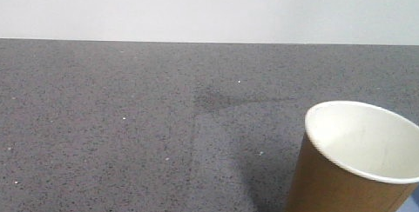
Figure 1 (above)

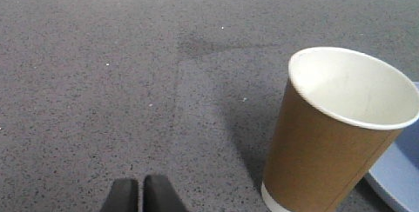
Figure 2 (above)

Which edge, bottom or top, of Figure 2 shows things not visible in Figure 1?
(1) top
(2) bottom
(2)
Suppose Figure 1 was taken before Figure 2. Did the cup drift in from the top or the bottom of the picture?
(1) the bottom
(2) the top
(1)
